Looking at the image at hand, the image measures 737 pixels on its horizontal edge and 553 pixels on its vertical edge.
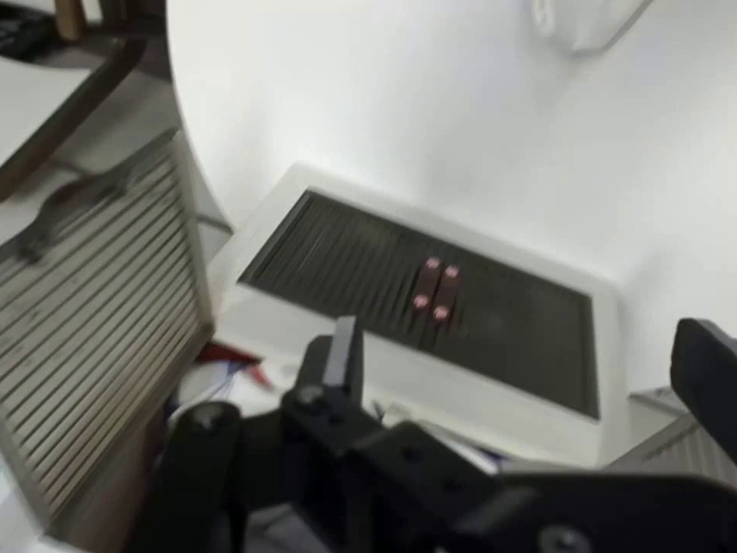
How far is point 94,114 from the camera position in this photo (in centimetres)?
121.2

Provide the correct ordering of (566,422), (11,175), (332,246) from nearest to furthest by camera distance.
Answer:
(566,422) → (332,246) → (11,175)

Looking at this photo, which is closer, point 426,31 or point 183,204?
point 183,204

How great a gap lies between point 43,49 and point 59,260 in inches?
44.48

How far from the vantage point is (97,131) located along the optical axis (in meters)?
1.174

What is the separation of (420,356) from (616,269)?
1.042ft

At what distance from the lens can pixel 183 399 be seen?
1.781 feet

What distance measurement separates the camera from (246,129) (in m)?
0.760

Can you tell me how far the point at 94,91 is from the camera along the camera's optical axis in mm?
1196

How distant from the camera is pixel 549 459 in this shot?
1.698 feet

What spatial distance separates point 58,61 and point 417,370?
3.635 feet

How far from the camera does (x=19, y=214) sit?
981 mm

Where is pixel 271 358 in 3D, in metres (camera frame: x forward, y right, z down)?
(0.560, -0.094, 0.080)

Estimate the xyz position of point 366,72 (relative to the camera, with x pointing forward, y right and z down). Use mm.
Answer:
(666, -1, -240)

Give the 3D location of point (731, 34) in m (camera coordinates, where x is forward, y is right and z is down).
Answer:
(0.527, 0.354, -0.236)

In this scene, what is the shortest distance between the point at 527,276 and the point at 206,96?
47.8 cm

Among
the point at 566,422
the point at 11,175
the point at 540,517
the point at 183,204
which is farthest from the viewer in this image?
the point at 11,175

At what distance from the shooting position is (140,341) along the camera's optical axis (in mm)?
448

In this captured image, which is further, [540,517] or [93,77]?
[93,77]

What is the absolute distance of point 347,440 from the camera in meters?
0.102

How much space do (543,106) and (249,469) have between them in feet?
1.977

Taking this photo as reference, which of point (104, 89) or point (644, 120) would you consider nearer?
point (644, 120)

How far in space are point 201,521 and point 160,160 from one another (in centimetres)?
35.6
